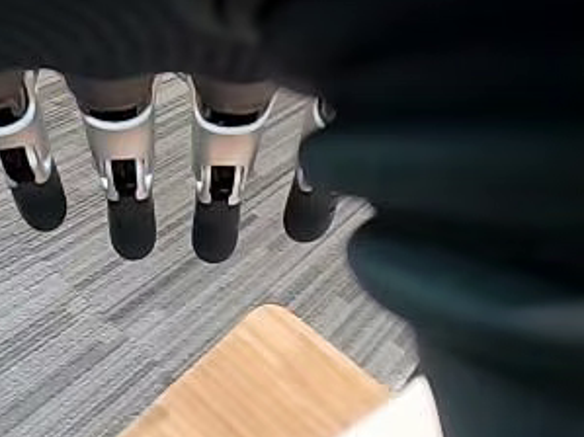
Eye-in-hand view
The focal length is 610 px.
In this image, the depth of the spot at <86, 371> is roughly 26.1 inches.
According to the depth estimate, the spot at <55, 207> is 6.6 inches from the camera.
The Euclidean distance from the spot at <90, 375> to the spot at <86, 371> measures 0.3 inches.
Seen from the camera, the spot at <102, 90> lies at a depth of 4.8 inches.
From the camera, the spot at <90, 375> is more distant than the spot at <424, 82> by 23.9 inches.
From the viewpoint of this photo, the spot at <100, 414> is 25.0 inches away.
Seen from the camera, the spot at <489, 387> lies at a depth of 2.3 inches.
